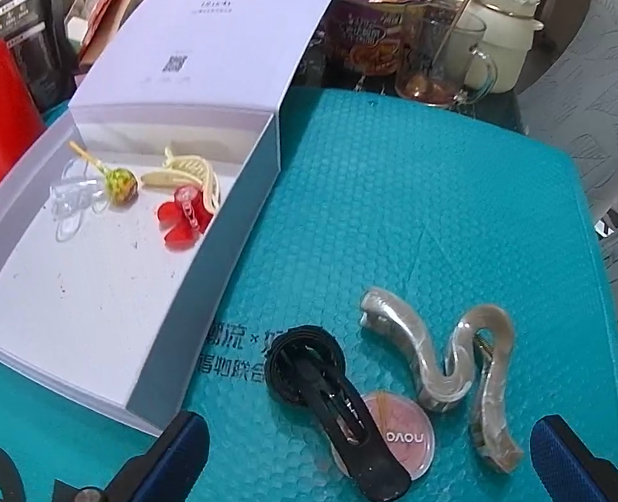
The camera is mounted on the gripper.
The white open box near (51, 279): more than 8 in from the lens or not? Yes
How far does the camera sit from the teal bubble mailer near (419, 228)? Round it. About 11 in
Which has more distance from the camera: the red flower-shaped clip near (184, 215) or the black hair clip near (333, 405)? The red flower-shaped clip
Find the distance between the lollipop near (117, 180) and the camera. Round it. About 11 in
